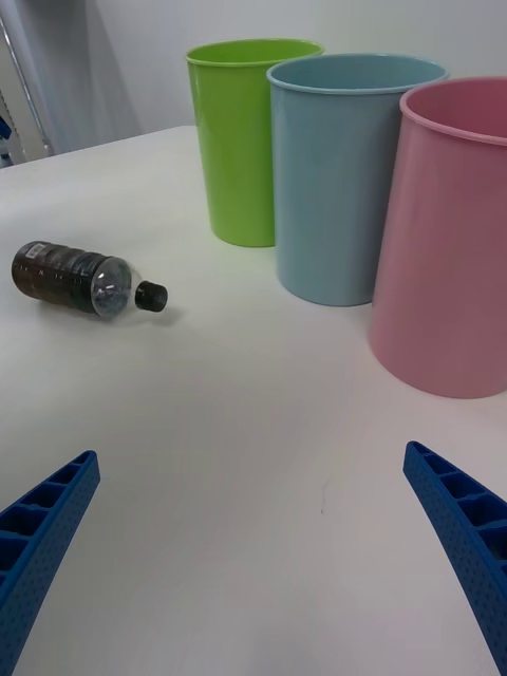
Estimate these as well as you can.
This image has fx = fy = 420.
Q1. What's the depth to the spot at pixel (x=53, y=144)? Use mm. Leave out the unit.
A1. 1697

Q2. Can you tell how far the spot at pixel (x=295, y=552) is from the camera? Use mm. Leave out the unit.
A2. 275

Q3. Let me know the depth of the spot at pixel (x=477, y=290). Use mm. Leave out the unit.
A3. 296

